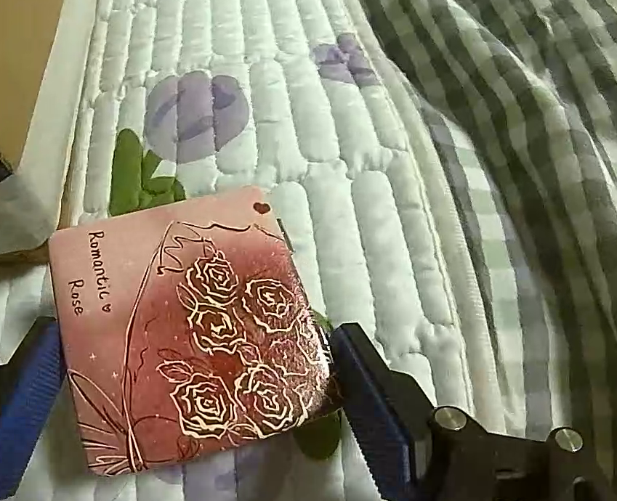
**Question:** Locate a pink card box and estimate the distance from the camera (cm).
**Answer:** (193, 330), 10.7 cm

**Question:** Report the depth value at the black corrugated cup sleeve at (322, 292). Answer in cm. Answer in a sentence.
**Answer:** I'd need a view that shows the black corrugated cup sleeve, and this one doesn't.

